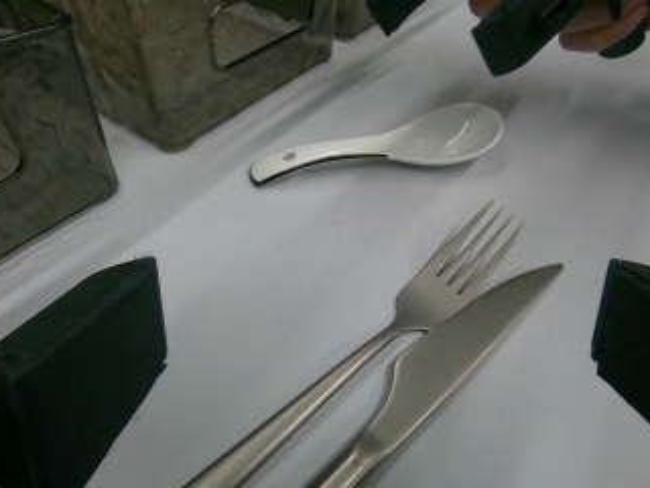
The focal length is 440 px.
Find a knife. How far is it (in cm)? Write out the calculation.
Position in the image: (435, 362)
Edges: (409, 348), (452, 391)
Apparent span = sqrt((452 - 409)^2 + (391 - 348)^2) = 61 px
Real span: about 2.1 cm
Depth = focal length * real span / apparent span = 440 * 2.1 / 61 = 15.1 cm
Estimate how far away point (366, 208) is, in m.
0.213
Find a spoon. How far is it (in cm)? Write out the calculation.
Position in the image: (451, 135)
Edges: (250, 174), (503, 124)
Apparent span = sqrt((503 - 250)^2 + (174 - 124)^2) = 258 px
Real span: about 13.6 cm
Depth = focal length * real span / apparent span = 440 * 13.6 / 258 = 23.2 cm
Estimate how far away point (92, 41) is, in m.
0.201
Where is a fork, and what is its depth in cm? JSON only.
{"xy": [447, 283], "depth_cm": 18.5}
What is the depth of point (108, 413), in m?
0.072
